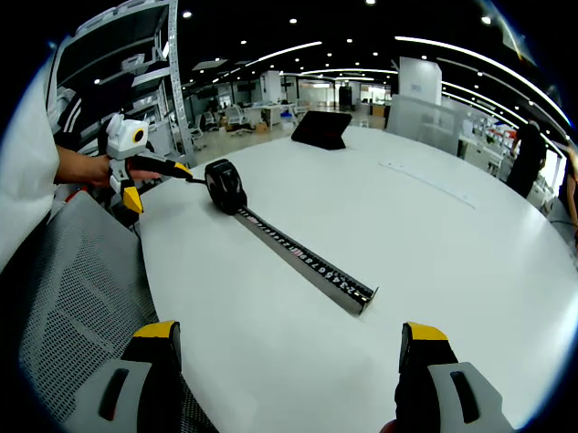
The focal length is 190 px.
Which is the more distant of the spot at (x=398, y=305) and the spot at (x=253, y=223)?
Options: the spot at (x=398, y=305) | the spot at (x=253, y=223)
the spot at (x=253, y=223)

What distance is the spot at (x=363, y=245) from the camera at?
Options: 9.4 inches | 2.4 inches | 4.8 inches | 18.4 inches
9.4 inches

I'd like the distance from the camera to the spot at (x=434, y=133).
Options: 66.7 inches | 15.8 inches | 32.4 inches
32.4 inches

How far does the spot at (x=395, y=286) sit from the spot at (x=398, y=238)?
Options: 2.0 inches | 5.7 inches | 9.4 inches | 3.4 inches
3.4 inches

